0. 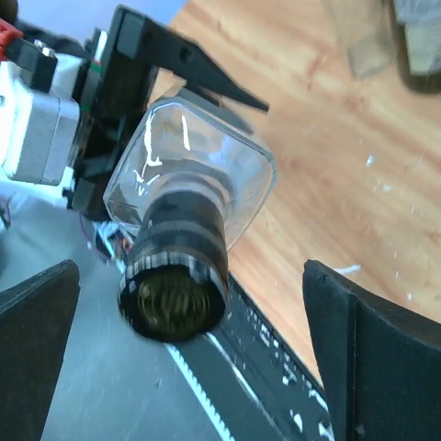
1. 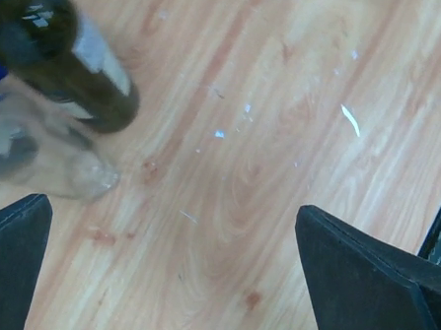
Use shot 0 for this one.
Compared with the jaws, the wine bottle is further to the right in the image.
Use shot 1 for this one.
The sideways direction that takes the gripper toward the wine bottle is left.
